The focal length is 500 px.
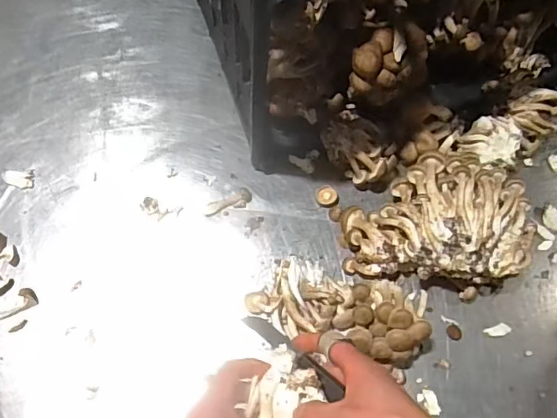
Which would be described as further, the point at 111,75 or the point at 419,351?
the point at 111,75

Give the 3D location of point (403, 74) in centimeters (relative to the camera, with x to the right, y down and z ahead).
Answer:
(15.0, -16.3, 61.1)

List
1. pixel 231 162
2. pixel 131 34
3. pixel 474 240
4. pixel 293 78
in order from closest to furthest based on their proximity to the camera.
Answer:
pixel 474 240 < pixel 293 78 < pixel 231 162 < pixel 131 34

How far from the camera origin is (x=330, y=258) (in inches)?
25.36

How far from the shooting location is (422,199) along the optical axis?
58.5 centimetres

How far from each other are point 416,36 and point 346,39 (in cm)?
8.4

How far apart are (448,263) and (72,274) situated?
1.487 ft

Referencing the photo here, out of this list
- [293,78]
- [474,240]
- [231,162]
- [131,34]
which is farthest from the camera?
[131,34]

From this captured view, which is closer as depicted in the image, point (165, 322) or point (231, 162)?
point (165, 322)

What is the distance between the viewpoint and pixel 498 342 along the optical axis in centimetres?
62.4

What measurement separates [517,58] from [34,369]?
0.77m

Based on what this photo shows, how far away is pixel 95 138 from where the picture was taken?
2.282ft

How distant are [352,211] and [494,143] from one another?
0.20 meters

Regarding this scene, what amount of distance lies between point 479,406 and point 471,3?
1.608 ft

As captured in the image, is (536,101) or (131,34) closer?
(536,101)

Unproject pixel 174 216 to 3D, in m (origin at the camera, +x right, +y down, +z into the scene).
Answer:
(-0.136, 0.009, 0.650)

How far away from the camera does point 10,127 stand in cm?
69.8

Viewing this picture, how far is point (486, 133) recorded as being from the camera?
65.3 cm

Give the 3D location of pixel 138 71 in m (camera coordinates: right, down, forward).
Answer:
(-0.208, -0.204, 0.735)

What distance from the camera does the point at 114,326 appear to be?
23.81 inches

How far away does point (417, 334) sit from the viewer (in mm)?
534

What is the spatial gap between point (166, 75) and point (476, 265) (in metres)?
0.49

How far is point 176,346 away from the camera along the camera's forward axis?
0.60 meters
